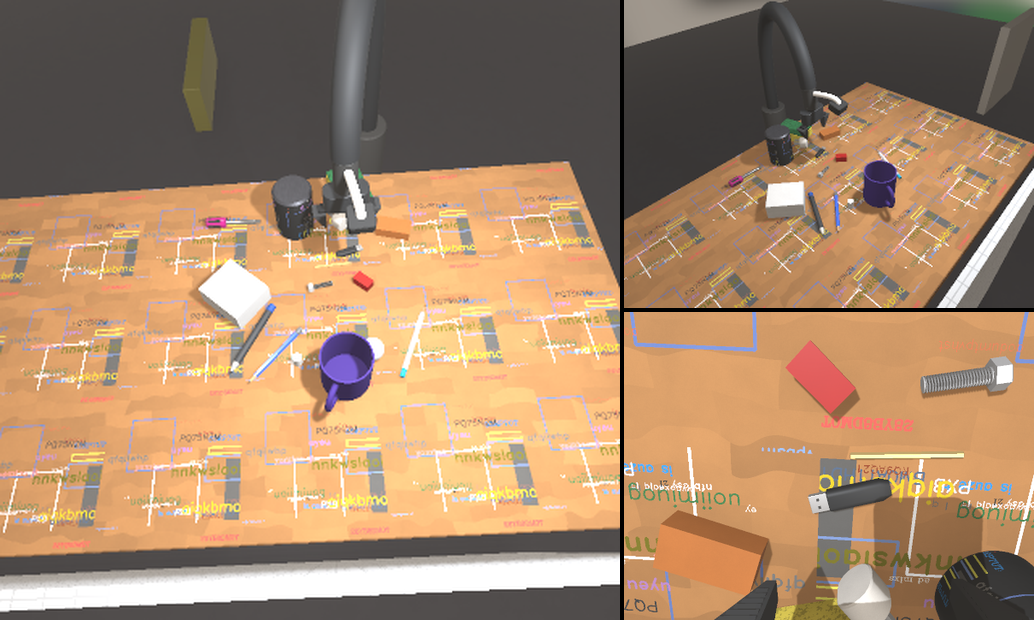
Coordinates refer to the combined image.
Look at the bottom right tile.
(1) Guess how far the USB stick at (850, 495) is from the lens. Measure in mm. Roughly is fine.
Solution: 192 millimetres
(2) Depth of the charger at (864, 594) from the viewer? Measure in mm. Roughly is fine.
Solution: 184 millimetres
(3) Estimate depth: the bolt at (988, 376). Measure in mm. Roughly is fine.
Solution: 166 millimetres
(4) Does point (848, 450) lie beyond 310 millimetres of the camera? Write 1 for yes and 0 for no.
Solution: 0
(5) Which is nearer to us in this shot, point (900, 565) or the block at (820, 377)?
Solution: The block at (820, 377)
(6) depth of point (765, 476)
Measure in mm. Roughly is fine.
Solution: 202 millimetres
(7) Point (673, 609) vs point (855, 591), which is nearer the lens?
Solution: Point (855, 591)
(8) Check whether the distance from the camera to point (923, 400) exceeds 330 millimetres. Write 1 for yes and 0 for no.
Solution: 0
